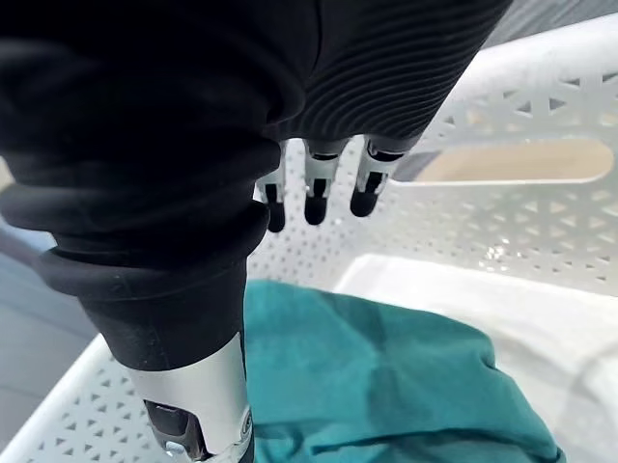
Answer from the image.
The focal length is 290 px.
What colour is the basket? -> White
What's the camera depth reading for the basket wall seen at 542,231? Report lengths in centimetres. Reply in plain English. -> Close to 20.8 centimetres.
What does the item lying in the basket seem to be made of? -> Fabric
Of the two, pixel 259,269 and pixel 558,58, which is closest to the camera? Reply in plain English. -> Going with pixel 558,58.
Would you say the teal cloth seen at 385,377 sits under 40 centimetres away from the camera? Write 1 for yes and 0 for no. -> 1
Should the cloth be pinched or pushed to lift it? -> Pinched
